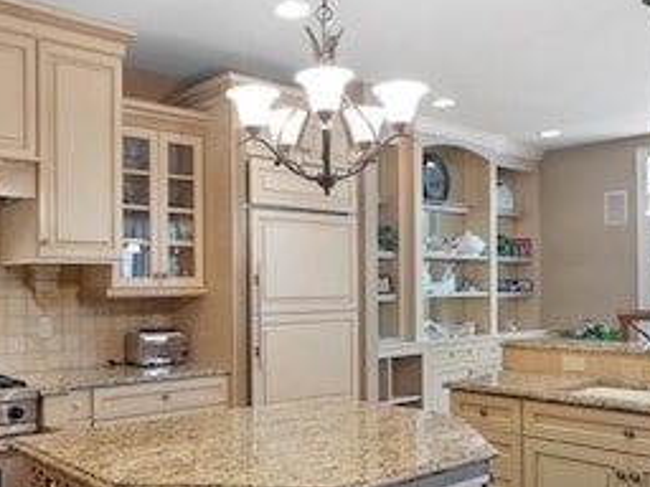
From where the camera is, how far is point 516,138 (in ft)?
21.2

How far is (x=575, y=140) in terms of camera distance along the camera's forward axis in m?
6.57

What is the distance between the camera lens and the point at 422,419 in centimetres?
233

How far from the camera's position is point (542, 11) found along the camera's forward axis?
138 inches

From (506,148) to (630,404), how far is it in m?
4.01

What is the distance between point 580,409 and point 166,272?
2172 mm

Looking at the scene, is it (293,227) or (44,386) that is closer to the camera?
(44,386)

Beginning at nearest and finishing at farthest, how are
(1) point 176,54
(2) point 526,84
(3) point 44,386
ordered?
1. (3) point 44,386
2. (1) point 176,54
3. (2) point 526,84

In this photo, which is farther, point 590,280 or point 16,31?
point 590,280

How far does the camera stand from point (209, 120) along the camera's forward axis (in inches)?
158

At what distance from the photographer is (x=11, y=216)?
3.46 metres

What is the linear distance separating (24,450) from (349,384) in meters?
2.53

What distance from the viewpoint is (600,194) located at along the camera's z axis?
660cm

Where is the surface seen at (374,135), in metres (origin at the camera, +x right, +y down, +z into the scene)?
(0.15, -0.34, 2.37)

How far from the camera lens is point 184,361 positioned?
158 inches

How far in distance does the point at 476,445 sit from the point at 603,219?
503 cm

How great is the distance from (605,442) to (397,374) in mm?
2444

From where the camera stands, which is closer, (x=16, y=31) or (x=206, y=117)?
(x=16, y=31)

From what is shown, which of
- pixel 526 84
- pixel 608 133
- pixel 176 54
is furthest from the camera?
pixel 608 133

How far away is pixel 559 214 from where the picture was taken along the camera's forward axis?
6.87 meters

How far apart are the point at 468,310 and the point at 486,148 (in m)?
1.39

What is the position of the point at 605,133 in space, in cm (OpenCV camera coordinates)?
(234, -90, 625)

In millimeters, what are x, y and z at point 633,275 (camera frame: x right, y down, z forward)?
(2649, 305, 6342)
